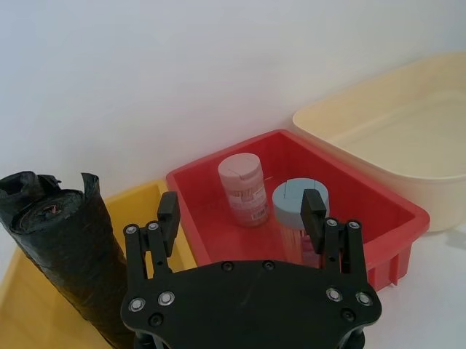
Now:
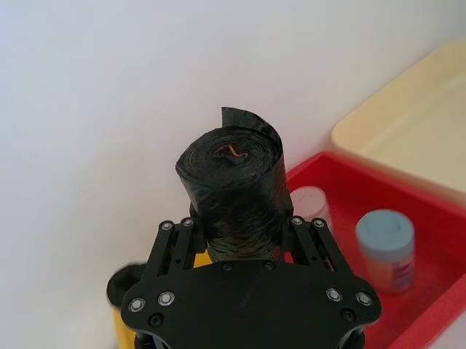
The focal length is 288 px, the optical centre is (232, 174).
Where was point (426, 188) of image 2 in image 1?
[362, 169]
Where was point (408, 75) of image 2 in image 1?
[389, 77]
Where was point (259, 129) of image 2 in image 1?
moved
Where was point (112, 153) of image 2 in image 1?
[48, 72]
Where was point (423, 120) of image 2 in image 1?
[396, 124]
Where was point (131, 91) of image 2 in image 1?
[79, 12]
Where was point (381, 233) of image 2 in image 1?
[296, 197]
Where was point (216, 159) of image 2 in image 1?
moved
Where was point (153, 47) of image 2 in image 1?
out of view
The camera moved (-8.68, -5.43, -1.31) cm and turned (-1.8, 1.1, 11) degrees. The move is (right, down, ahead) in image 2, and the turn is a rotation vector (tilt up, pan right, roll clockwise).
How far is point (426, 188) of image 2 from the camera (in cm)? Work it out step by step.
Same point in image 1: (362, 169)
Lens distortion: small
With the camera's turn undone = (362, 169) rotated by (1.8, -1.1, -11) degrees = (352, 136)
Shift in x = 352 - 426 = -74 px
Pixels from centre = 352 - 232 = 120 px
Depth = (focal length * move right - pixels from centre * move ahead) / shift = (288 * (-8.68) - 120 * (-1.31)) / (-74) = (-2499.84 - (-157.2)) / (-74) = -2342.64 / (-74) = 31.7 cm
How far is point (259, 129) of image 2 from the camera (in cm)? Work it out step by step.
Same point in image 1: it moved, so can't triangulate
Estimated depth: about 15.2 cm
